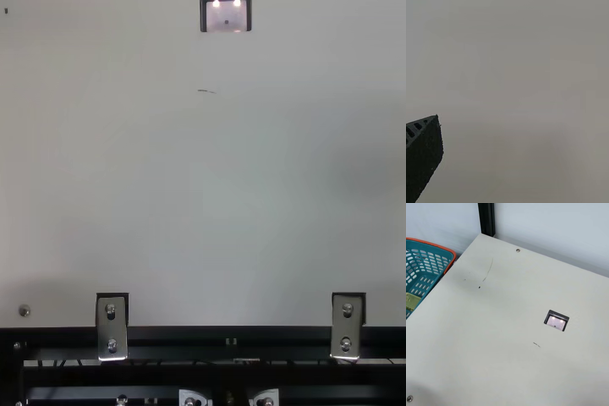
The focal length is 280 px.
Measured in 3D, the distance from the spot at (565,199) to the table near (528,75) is 178 mm.
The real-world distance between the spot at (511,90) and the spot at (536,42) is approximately 100 mm.
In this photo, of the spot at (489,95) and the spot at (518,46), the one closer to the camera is the spot at (489,95).
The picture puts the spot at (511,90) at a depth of 365 mm.
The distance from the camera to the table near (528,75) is 380 mm.
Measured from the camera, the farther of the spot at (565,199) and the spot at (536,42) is the spot at (536,42).
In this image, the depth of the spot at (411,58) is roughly 430 mm.
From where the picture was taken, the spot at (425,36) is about 462 mm away.
